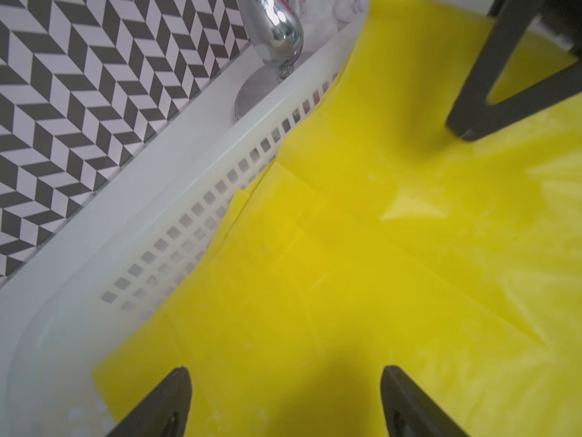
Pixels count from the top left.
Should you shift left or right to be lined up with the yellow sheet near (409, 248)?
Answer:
Right
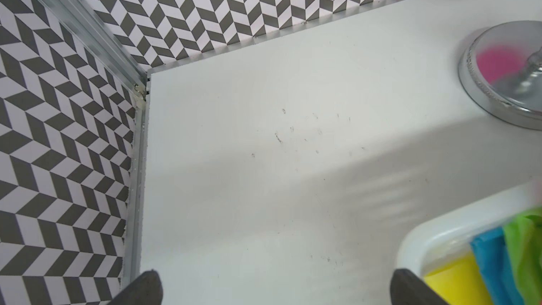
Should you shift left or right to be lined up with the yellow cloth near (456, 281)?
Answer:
Right
